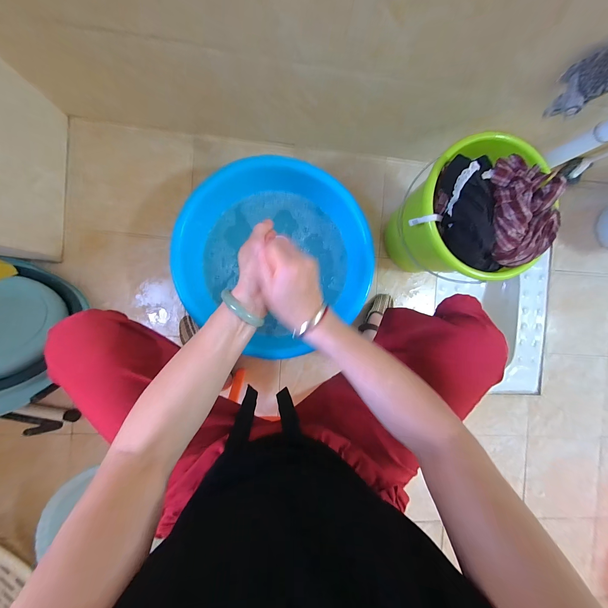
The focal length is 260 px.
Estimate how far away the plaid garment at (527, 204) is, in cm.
54.1
